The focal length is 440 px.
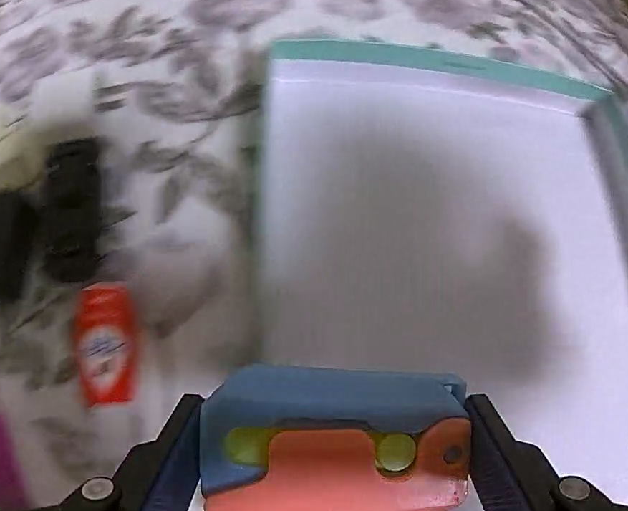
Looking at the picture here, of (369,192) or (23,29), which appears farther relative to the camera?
(23,29)

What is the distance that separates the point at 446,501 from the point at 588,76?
33.9 centimetres

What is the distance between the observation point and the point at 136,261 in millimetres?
202

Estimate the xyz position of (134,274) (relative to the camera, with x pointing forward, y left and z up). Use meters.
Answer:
(0.199, 0.086, -0.008)

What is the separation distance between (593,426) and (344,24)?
0.289 metres

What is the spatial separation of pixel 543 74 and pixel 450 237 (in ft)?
0.439

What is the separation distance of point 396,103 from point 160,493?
230 millimetres

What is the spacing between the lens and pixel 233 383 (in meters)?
0.101

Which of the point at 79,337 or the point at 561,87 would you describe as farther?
the point at 561,87

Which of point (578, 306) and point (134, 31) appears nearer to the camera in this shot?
point (578, 306)

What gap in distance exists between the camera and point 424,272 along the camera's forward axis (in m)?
0.208

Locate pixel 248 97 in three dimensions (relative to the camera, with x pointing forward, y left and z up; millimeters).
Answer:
(240, 38, 91)

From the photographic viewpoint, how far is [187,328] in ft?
0.632

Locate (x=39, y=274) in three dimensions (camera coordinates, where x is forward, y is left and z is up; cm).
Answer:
(19.5, 14.1, -0.7)

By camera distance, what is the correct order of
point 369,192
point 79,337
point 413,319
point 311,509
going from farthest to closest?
point 369,192, point 413,319, point 79,337, point 311,509

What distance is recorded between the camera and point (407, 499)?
0.307 ft

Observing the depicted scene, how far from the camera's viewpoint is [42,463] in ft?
0.533

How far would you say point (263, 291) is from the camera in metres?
0.197

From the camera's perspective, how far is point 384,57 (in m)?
0.232

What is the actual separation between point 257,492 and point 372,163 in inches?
6.93

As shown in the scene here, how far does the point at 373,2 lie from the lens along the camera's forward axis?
0.281m

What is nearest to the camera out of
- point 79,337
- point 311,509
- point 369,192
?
point 311,509

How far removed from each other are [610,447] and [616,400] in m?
0.026
